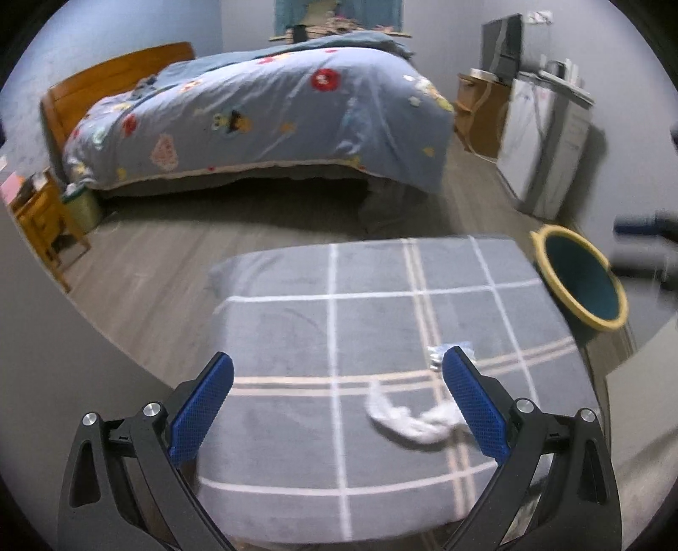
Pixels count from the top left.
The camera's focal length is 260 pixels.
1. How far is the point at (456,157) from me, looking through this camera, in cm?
126.5 cm
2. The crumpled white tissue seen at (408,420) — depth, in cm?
22.6 cm
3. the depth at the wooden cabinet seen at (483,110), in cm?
112.4 cm
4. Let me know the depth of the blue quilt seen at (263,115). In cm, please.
63.0 cm
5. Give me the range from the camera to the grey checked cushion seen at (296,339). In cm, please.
31.4 cm
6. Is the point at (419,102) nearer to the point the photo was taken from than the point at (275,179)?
yes
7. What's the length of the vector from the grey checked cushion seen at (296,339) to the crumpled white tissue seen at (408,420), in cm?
16.4 cm
